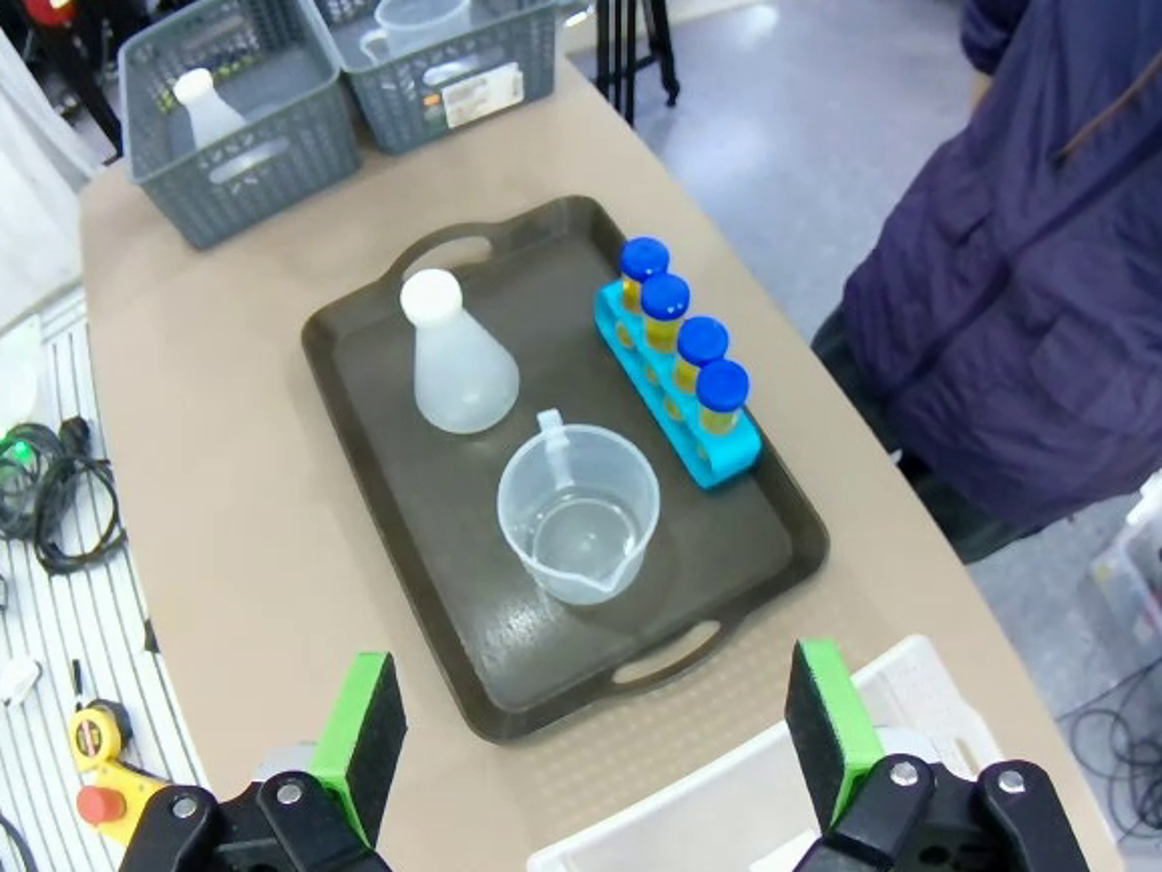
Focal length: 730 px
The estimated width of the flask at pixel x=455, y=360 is 6.4 cm.
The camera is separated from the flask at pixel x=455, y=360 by 49.6 cm.
